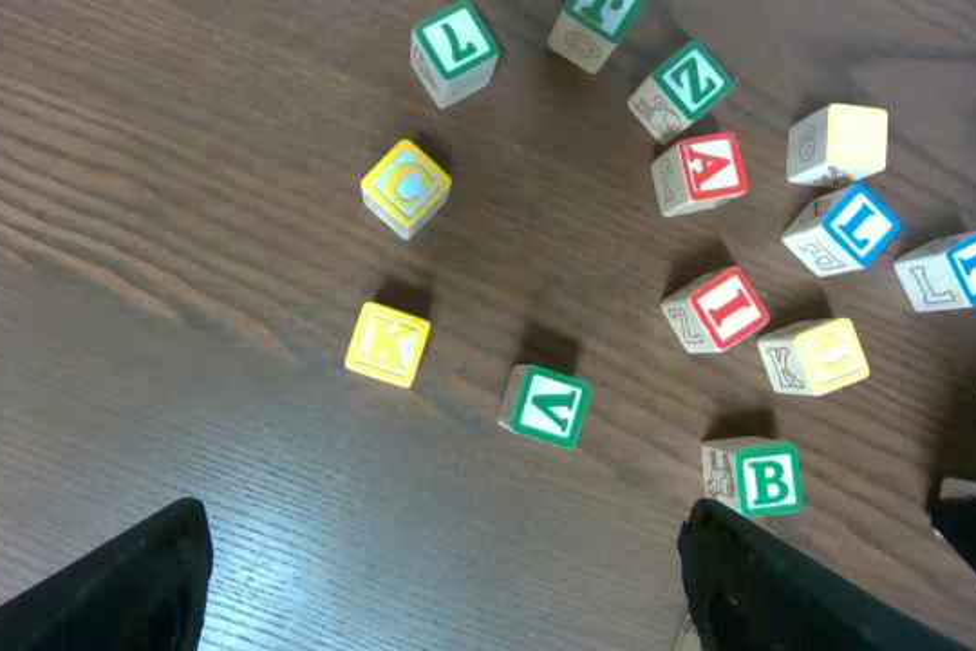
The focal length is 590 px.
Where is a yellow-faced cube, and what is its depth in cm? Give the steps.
Location: (407, 183)
Edges: (379, 216), (433, 162)
Span in pixels = √((433 − 379)² + (216 − 162)²) = 76 px
Physical span ≈ 3.3 cm
Distance = focal length × physical span ÷ span in pixels = 590 × 3.3 ÷ 76 = 25.6 cm
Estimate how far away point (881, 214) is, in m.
0.274
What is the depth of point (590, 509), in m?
0.285
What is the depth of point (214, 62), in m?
0.283
